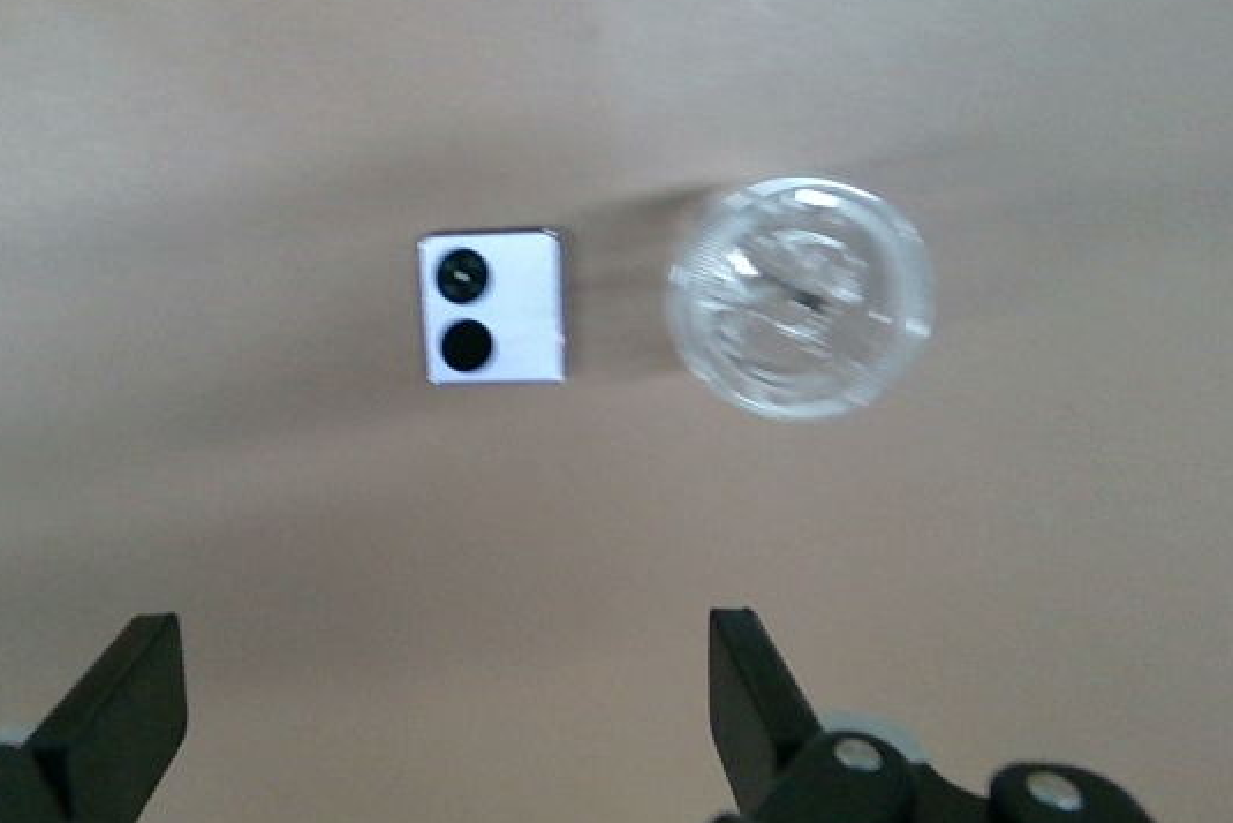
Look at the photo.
**Question:** Does the phone near (494, 310) surpass 5 cm in width?
[1] Yes [2] No
**Answer:** [1] Yes

**Question:** Please compare the phone near (494, 310) and the cup near (800, 300) and say which is nearer to the camera.
[1] the phone [2] the cup
**Answer:** [2] the cup

